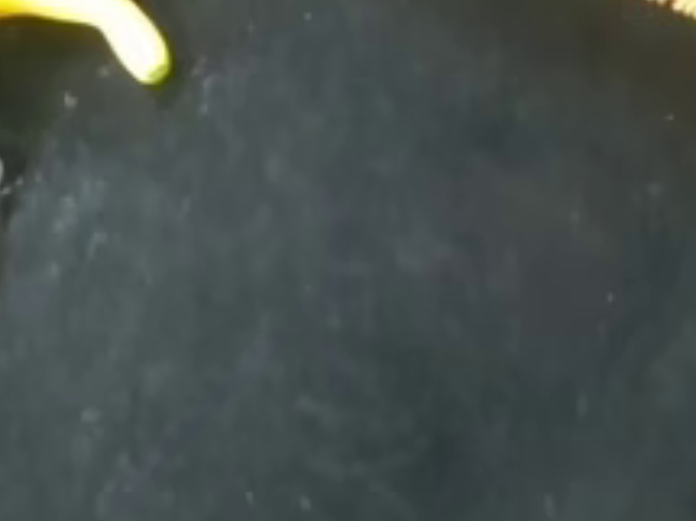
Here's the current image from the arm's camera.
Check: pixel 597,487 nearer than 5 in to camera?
no
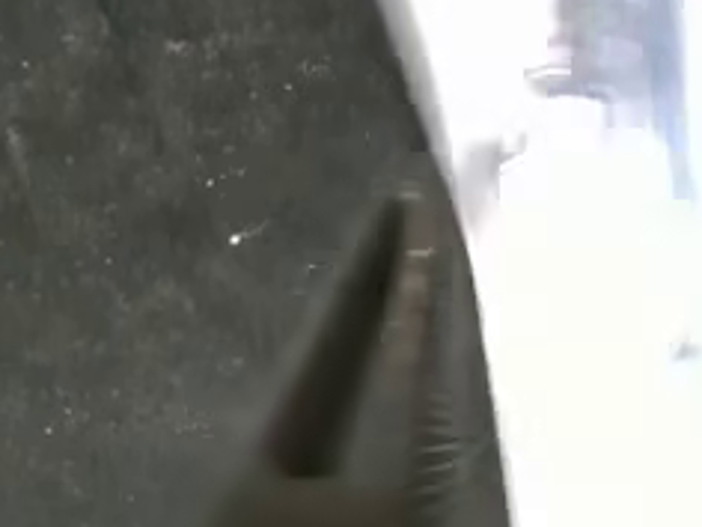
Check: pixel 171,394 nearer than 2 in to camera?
no
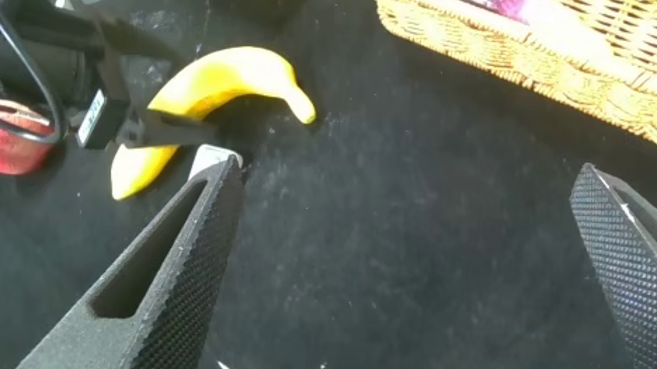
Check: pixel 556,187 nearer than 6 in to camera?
no
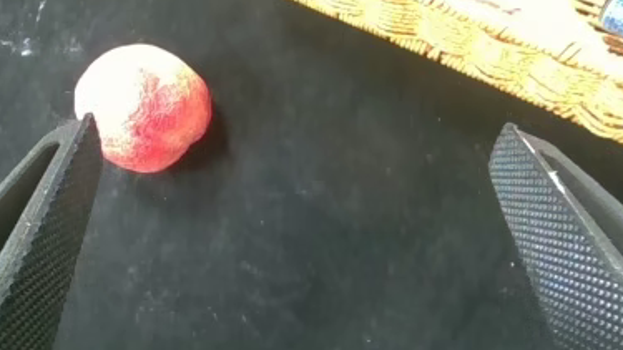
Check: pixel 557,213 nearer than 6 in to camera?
yes
